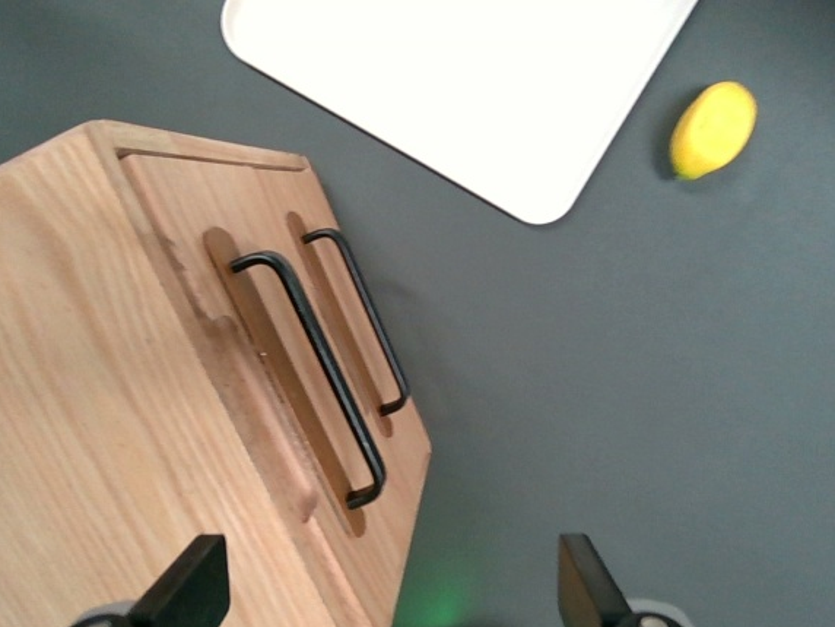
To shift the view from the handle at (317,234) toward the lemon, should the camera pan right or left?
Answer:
right
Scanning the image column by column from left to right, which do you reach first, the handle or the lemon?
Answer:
the handle
